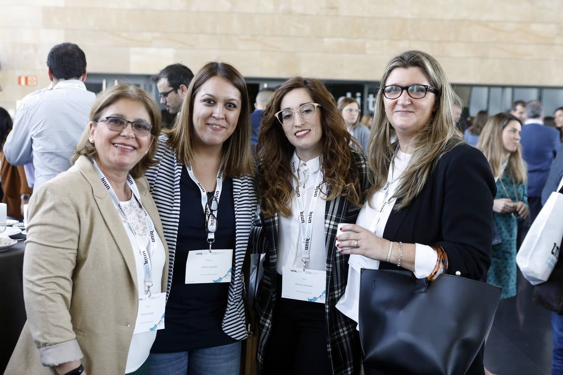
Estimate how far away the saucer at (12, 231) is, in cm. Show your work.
Endpoints: (0, 234), (21, 230)
Real size ≈ 13.2 cm
Apparent size = √((21 - 0)² + (234 - 230)²) = 21 px
Focal length ≈ 460 px
Depth = focal length · real size / apparent size = 460 · 13.2 / 21 = 289.1 cm
